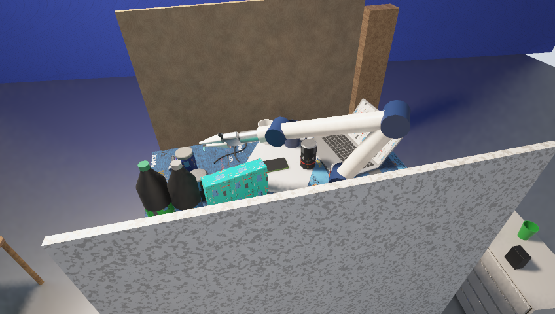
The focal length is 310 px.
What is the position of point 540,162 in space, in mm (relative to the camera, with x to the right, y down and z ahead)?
(630, 13, 738)

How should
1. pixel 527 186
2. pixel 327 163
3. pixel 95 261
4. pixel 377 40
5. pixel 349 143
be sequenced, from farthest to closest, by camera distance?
pixel 377 40 → pixel 349 143 → pixel 327 163 → pixel 527 186 → pixel 95 261

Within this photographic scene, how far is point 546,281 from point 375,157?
3.205 ft

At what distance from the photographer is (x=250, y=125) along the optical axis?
67.80 inches

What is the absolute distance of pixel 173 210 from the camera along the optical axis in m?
1.004

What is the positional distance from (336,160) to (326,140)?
150mm

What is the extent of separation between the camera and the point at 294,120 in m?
1.416

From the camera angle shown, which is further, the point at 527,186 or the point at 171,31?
the point at 171,31

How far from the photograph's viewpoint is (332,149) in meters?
1.399

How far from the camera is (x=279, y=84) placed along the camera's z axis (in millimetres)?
1607

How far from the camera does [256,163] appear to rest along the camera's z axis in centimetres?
94.1

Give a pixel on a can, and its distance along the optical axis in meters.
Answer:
(308, 154), 1.254 meters

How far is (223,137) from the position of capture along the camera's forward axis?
1.086 meters

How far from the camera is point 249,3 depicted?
1331 millimetres

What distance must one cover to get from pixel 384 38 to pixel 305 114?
1.058 m

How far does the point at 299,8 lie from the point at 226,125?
69.4 cm

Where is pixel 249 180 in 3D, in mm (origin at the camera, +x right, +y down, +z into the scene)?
(-86, 72, 930)

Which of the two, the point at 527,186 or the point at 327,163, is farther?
the point at 327,163
